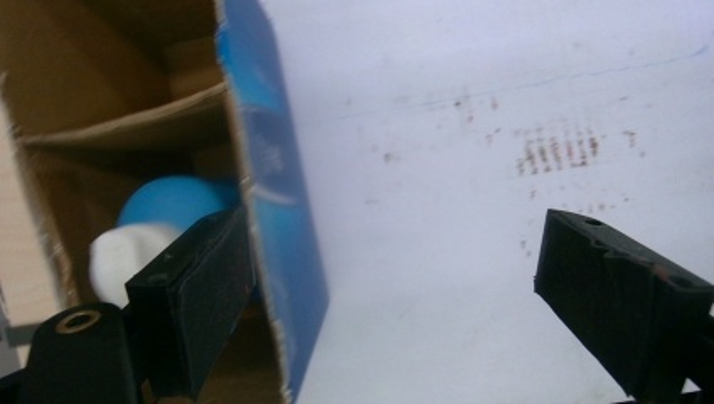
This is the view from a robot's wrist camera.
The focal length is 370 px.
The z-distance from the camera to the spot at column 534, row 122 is 316 millimeters.
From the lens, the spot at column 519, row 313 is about 330 millimeters away.
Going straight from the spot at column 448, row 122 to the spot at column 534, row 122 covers 75 millimeters.
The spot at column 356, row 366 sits 336 millimeters from the camera.
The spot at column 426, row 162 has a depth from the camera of 320 millimeters.
